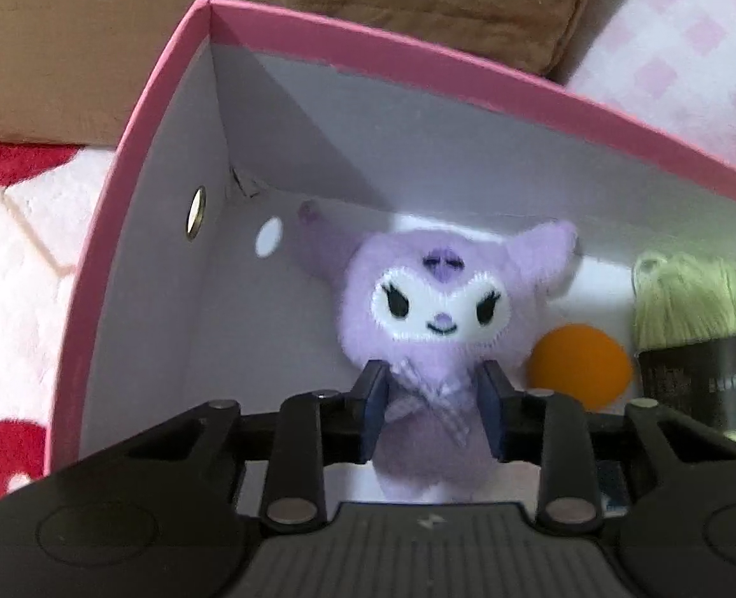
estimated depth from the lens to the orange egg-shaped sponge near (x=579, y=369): 0.176 meters.
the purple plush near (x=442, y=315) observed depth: 0.160 meters.
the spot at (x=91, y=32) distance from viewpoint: 0.126 meters.
